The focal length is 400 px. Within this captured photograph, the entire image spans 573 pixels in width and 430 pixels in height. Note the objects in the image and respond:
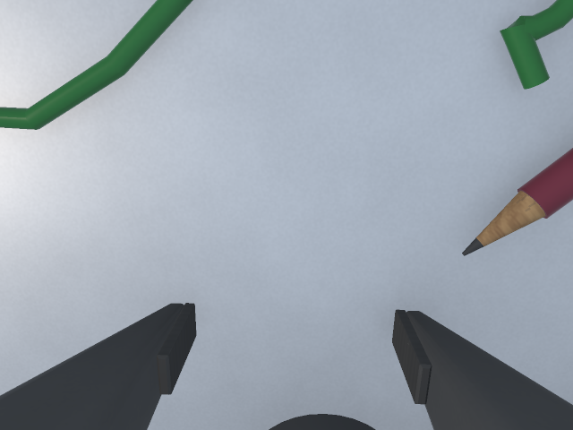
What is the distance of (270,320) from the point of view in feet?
0.321

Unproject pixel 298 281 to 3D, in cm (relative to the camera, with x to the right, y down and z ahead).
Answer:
(0.3, 1.6, 9.5)

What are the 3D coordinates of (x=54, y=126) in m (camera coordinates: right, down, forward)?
(-0.050, -0.019, 0.087)

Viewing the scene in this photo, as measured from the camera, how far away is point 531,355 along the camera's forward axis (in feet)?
0.319

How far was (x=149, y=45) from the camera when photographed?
0.259 ft

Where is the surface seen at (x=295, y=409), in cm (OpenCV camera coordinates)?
(0.2, 5.1, 10.5)

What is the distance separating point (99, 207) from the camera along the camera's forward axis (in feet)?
0.301

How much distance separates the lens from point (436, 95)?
0.082m

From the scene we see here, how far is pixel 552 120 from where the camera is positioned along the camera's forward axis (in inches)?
3.22

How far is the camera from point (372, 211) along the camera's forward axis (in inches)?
3.51

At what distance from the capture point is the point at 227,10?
0.079 metres

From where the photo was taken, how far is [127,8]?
0.080 metres
